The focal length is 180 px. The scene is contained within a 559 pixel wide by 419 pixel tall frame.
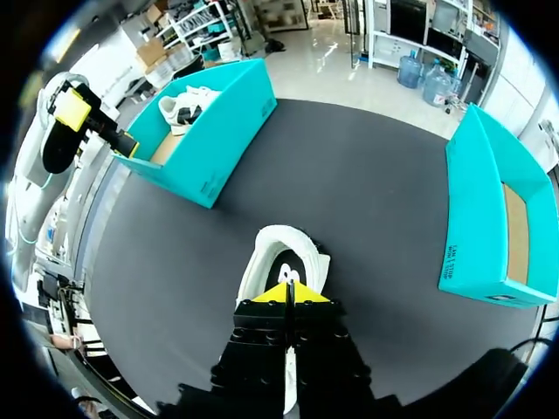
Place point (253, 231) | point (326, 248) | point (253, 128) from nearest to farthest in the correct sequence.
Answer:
point (326, 248) → point (253, 231) → point (253, 128)

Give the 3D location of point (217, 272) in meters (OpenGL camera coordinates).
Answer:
(-0.123, -0.095, -0.274)

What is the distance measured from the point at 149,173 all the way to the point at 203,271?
210 millimetres

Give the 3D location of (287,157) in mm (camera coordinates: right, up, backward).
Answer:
(-7, 107, -329)

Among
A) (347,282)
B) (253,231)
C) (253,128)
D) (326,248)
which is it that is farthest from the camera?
(253,128)

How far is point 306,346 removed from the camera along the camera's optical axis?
0.06m

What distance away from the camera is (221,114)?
255 millimetres

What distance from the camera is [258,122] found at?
35.8 cm

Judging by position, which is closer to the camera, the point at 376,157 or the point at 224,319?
the point at 224,319

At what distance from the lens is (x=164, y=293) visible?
276 millimetres

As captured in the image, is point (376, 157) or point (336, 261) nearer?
point (336, 261)

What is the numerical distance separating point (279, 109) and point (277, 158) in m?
0.16

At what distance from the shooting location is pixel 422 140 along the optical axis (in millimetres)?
292

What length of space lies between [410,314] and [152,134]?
2.498 feet

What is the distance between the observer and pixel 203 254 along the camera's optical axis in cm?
29.1

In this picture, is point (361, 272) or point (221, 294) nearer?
point (361, 272)

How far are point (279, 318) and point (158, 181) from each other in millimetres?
372

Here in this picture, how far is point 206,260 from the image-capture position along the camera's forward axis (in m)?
0.29

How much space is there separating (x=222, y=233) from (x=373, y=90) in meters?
2.01

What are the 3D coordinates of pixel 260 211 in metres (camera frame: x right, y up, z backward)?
(-0.051, 0.006, -0.299)

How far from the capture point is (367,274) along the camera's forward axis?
0.23 meters

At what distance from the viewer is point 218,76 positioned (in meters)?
0.34

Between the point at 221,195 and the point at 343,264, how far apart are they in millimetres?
246
